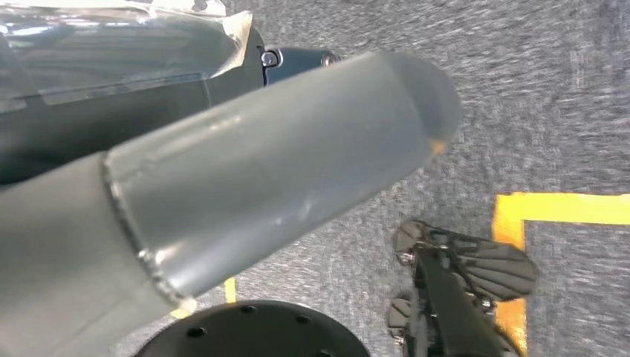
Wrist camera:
Distance of the spot at (466, 219) from the lens? roughly 45 cm
